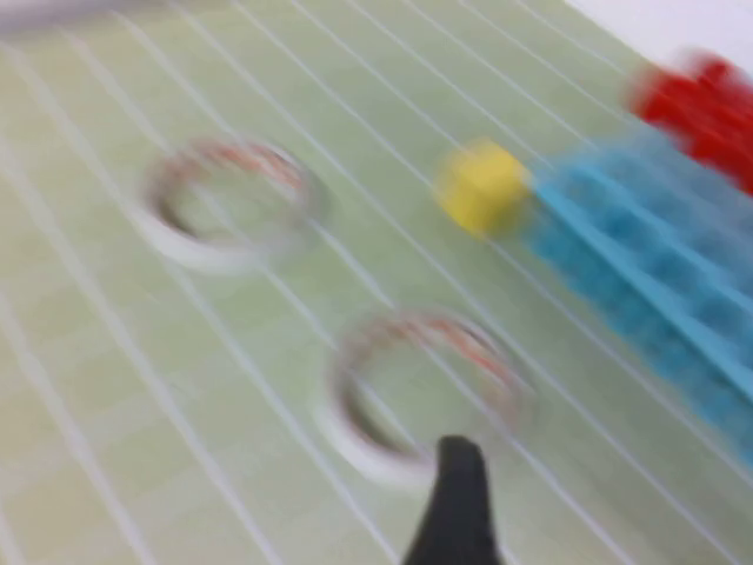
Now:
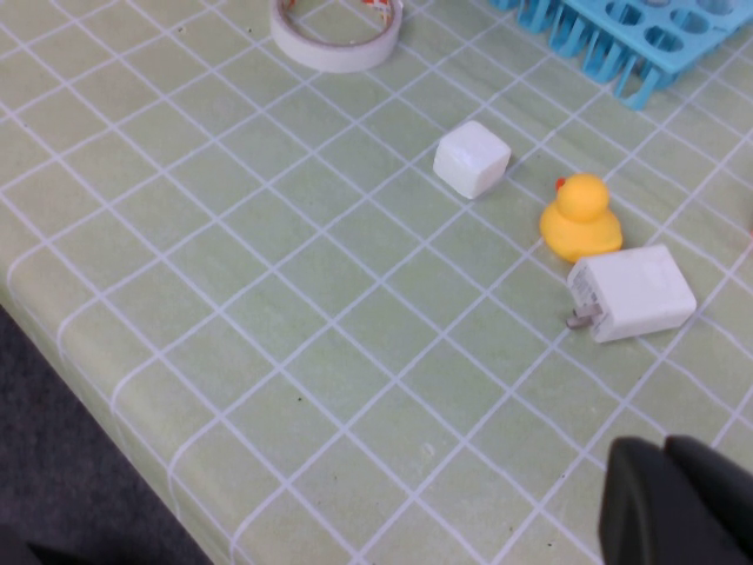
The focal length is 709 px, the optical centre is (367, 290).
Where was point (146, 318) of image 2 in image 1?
out of view
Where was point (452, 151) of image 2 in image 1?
out of view
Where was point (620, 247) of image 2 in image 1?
out of view
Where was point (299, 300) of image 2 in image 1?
out of view
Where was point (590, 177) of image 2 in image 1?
out of view
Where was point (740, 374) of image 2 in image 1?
out of view
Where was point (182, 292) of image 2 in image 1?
out of view
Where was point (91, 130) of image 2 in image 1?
out of view
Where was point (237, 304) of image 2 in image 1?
out of view
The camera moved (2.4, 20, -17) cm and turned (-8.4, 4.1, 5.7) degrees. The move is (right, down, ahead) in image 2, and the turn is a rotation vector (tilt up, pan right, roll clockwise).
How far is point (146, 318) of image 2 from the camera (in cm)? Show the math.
In image 1: out of view, so can't triangulate
Estimated depth ≈ 39.6 cm
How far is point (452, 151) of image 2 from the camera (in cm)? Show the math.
In image 1: out of view, so can't triangulate
Estimated depth ≈ 45.0 cm
